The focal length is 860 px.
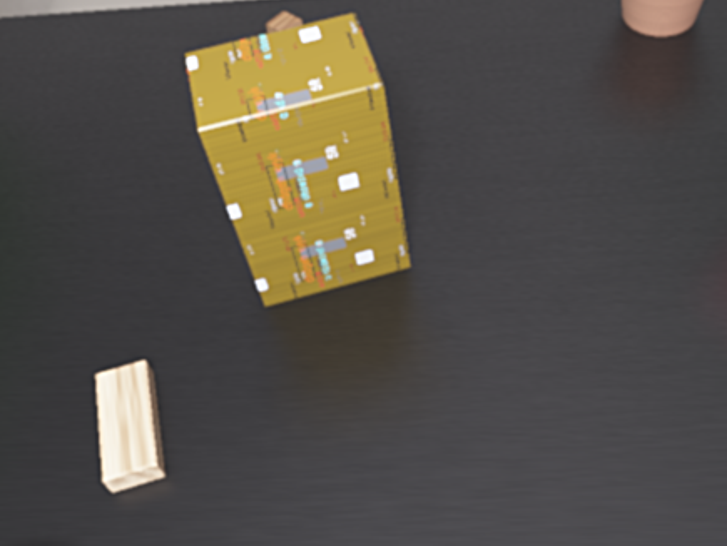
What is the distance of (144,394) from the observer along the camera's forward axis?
535mm

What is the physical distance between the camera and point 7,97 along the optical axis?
2.512 feet

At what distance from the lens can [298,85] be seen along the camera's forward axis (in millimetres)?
473

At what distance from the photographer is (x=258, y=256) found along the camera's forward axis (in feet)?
1.794

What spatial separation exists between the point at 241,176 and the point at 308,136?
45 mm

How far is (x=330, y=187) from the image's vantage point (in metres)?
0.515

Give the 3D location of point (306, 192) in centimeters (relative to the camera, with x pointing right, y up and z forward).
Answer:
(-3.4, 4.8, 51.4)

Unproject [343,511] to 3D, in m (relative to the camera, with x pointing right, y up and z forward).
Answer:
(-0.011, -0.135, 0.490)

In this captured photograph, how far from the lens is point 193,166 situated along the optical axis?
2.237ft

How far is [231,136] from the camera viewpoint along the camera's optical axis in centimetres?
46.9

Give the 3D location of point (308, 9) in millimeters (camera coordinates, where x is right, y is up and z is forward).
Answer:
(-51, 242, 792)

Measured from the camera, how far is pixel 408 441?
20.12 inches

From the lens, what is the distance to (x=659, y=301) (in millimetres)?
547

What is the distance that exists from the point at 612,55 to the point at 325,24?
30.1 cm
